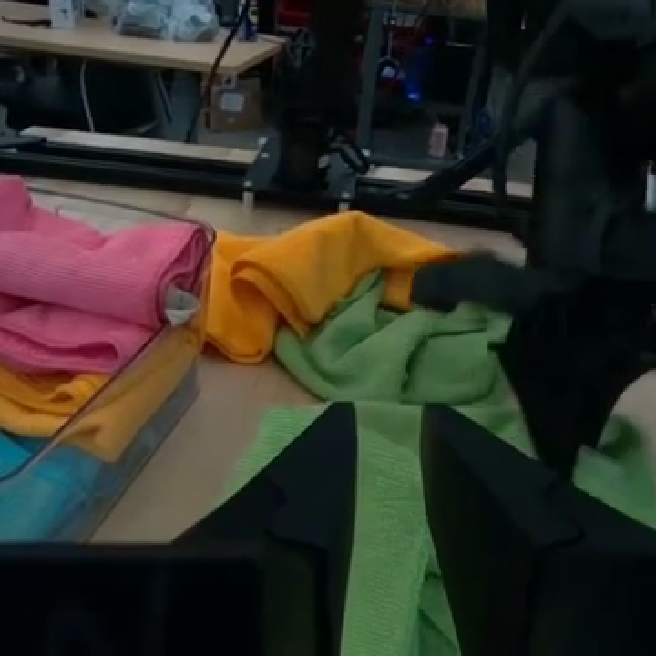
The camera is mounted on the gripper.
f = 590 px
| the pink towel at [51, 307] vs the green towel at [399, 625] closer to fingers | the green towel |
| the orange towel at [287, 274] left/right from fingers | 5.0 centimetres to the left |
| fingers to the orange towel at [287, 274] forward along the tool axis | 29.1 centimetres |
